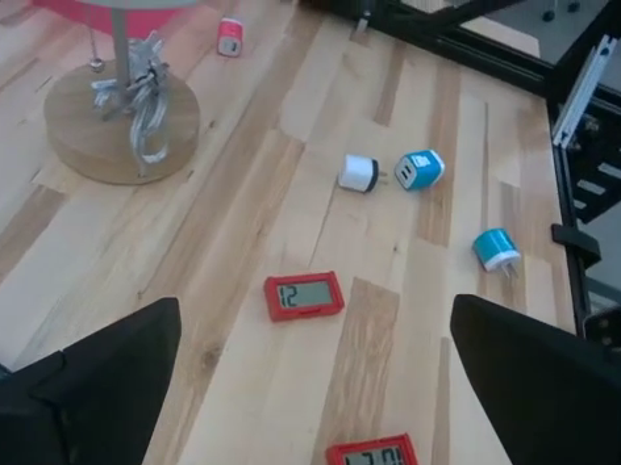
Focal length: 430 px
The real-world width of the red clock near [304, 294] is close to 3.7 centimetres.
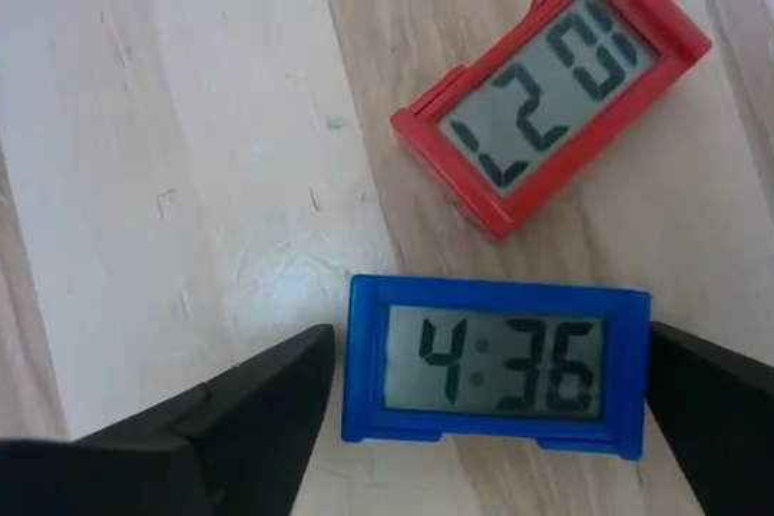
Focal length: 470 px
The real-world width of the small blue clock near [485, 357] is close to 3.2 centimetres.
